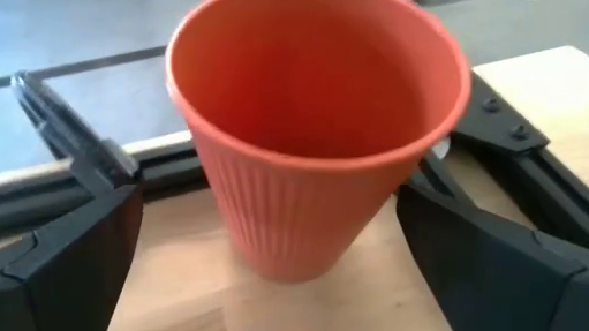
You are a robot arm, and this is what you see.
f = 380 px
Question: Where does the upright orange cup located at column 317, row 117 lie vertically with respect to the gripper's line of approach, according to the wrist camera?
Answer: 9 mm up

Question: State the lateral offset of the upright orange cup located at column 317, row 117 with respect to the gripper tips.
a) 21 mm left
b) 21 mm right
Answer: b)

